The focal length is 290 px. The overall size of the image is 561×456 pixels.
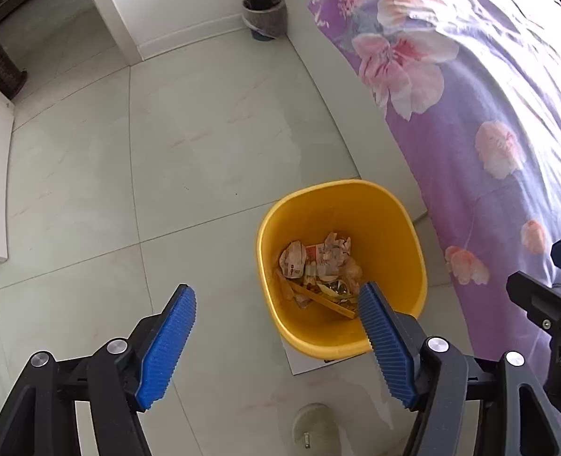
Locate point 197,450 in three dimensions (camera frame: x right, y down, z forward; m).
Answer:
(-0.227, 0.622, 0.599)

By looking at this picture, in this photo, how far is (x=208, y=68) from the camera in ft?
3.05

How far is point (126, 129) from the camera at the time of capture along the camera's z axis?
86.8 centimetres

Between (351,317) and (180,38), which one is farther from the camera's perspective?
(180,38)

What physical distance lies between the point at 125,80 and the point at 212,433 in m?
1.27

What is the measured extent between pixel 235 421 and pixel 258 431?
0.07 meters

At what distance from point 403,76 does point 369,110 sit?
0.24 metres

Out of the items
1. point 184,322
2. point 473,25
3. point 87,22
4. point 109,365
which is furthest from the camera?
point 87,22

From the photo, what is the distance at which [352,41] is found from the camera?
16.62 inches

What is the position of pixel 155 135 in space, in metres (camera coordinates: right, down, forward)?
(-0.413, -0.303, 0.855)

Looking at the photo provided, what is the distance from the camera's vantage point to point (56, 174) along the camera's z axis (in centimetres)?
83.4

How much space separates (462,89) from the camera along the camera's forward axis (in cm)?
30.3

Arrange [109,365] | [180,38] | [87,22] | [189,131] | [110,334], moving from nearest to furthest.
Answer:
[109,365], [110,334], [189,131], [180,38], [87,22]

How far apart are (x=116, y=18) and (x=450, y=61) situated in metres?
1.08

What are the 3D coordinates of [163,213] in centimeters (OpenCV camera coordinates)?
(-33.8, -4.0, 78.3)

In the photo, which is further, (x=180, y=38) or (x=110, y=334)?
(x=180, y=38)

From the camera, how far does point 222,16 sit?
90.5 cm

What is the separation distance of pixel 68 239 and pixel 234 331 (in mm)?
630

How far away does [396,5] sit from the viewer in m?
0.35

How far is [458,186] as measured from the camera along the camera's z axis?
0.32 metres

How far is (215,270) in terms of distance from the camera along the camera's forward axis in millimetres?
736

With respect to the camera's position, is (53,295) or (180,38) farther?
(180,38)

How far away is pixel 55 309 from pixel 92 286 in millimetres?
192
